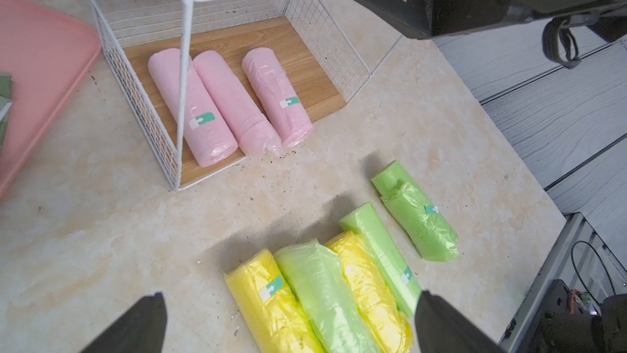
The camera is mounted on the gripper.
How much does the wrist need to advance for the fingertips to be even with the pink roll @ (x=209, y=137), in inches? 8 in
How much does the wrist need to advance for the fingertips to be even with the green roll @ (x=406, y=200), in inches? 10 in
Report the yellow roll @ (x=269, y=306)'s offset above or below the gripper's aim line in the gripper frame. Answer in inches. 6 in down
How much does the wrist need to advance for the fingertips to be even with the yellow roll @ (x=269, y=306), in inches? 4 in
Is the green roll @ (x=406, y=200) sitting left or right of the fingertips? Right
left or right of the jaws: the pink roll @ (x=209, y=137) Left
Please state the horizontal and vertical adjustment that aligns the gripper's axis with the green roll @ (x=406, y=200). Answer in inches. 7 in right; 6 in down
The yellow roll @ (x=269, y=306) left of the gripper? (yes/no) Yes
